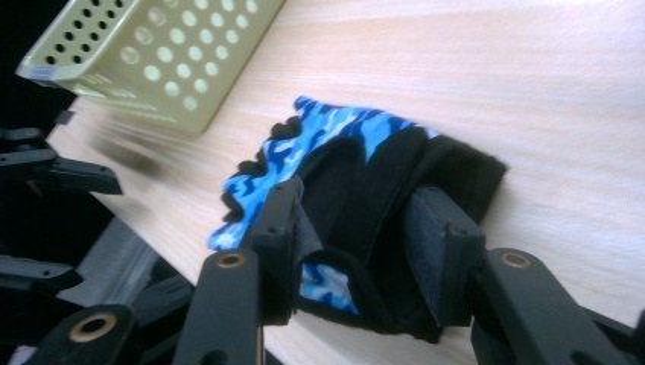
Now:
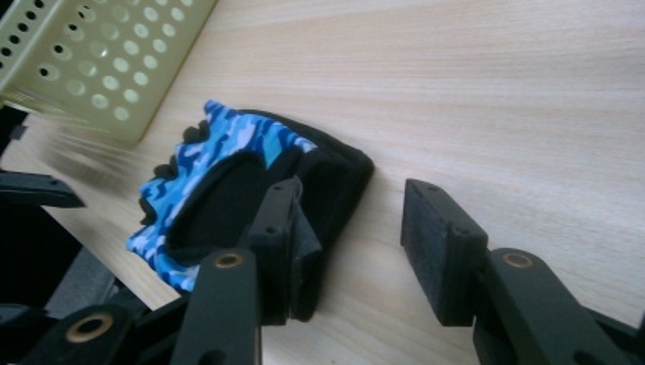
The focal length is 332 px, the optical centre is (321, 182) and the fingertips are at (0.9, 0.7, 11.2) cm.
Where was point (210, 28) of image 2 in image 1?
[282, 22]
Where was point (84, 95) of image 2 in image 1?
[159, 81]
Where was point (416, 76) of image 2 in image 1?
[546, 82]
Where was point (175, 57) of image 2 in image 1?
[246, 48]
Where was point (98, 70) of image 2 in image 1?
[174, 57]
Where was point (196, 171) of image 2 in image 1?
[289, 167]
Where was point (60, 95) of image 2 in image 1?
[137, 79]
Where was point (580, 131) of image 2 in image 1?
out of view
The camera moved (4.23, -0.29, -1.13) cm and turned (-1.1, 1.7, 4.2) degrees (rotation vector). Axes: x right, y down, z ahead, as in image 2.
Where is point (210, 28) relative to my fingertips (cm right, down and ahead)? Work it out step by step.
In image 1: (282, 22)
Lens distortion: small
With the camera's turn undone = (282, 22) rotated by (1.1, -1.7, -4.2) degrees = (260, 17)
Shift in x = 260 − 210 = 50 px
Pixels from centre = 260 − 321 = -61 px
Depth = (focal length × move right − pixels from centre × move ahead) / shift = (332 × 4.23 − (-61) × (-1.13)) / 50 = (1404.36 − 68.93) / 50 = 1335.43 / 50 = 26.7 cm
Right of the camera ≈ -9.0 cm
Down from the camera ≈ -12.5 cm
Offset = (right, down, depth) − fingertips = (-9.0, -12.5, 26.7) − (0.9, 0.7, 11.2) = (-9.9, -13.2, 15.5) cm
Would closing now pinch that exact spot? no
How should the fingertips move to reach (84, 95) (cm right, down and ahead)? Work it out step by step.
In image 1: (159, 81)
Lens distortion: small
With the camera's turn undone = (159, 81) rotated by (1.1, -1.7, -4.2) degrees = (138, 85)
Shift in x = 138 − 84 = 54 px
Pixels from centre = 138 − 321 = -183 px
Depth = (focal length × move right − pixels from centre × move ahead) / shift = (332 × 4.23 − (-183) × (-1.13)) / 54 = (1404.36 − 206.79) / 54 = 1197.57 / 54 = 22.2 cm
Right of the camera ≈ -16.0 cm
Down from the camera ≈ -6.0 cm
Offset = (right, down, depth) − fingertips = (-16.0, -6.0, 22.2) − (0.9, 0.7, 11.2) = (-16.9, -6.7, 11.0) cm
Would closing now pinch that exact spot? no
